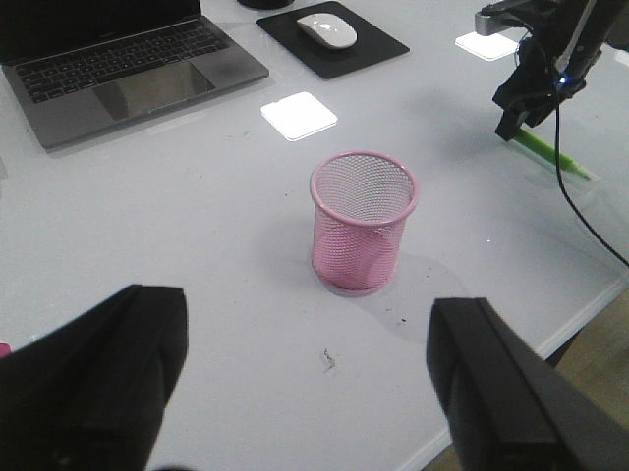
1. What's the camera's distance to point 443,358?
10.1 cm
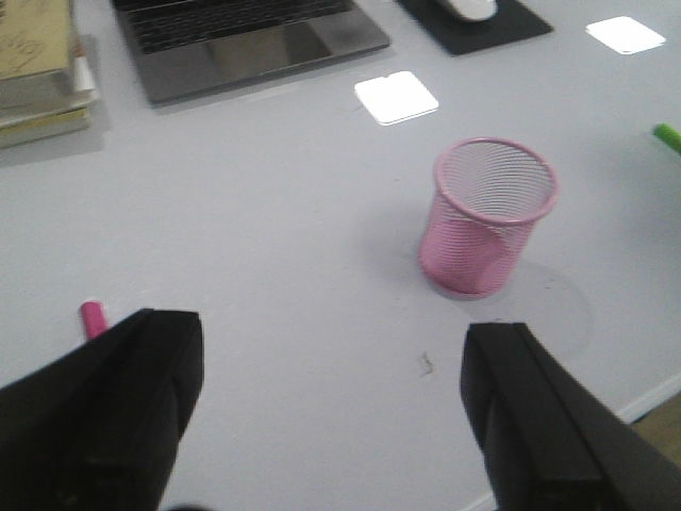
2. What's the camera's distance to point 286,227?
46.9 cm
